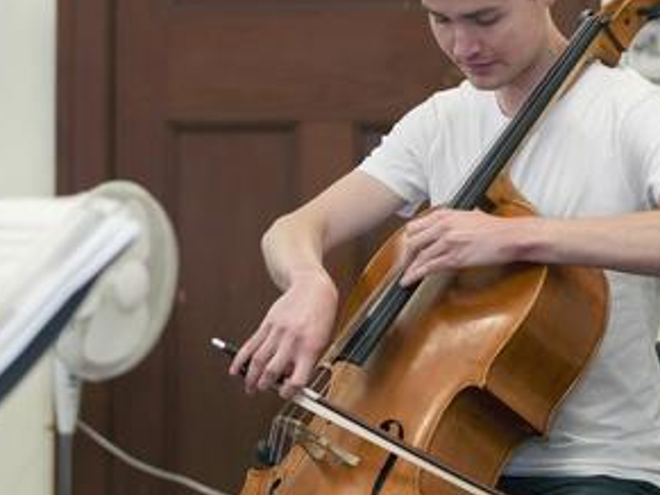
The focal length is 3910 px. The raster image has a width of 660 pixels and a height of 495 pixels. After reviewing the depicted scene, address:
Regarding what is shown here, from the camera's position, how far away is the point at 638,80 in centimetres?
489

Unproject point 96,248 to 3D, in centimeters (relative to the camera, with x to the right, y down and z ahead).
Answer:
(-19, 0, 323)

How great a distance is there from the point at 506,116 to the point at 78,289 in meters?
1.94

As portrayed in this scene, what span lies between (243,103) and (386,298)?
3.47 m

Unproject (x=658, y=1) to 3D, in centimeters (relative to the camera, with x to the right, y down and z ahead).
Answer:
(41, -30, 485)

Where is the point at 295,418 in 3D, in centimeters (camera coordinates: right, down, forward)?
(-4, 20, 456)

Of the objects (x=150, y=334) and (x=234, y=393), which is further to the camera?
(x=234, y=393)

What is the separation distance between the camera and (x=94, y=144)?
807cm

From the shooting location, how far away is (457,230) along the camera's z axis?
4449mm

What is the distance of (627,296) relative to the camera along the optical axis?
487 cm

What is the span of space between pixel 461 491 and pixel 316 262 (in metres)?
0.72

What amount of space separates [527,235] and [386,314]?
0.23 meters

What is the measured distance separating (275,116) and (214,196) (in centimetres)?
22

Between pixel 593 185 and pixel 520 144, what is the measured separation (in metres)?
0.18

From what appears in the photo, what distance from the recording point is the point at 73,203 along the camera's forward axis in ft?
10.8

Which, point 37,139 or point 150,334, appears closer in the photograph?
point 150,334

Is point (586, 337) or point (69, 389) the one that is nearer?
point (586, 337)

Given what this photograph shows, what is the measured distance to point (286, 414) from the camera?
15.0 feet

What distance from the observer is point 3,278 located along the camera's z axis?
3150 mm

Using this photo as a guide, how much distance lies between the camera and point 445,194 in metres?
5.21

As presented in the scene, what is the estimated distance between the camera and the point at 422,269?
14.7 ft
